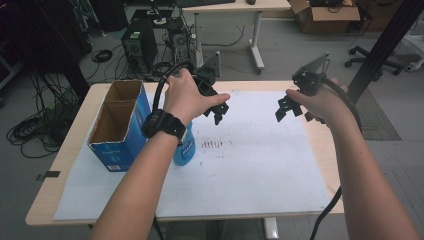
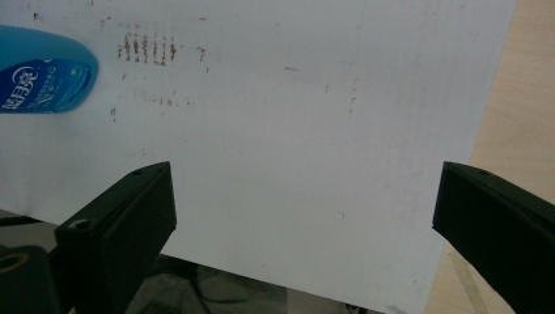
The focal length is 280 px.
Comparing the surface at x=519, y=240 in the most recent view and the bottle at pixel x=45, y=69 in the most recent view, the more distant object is the bottle at pixel x=45, y=69 in the most recent view.
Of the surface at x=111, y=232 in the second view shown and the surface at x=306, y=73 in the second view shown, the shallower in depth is the surface at x=111, y=232 in the second view shown.
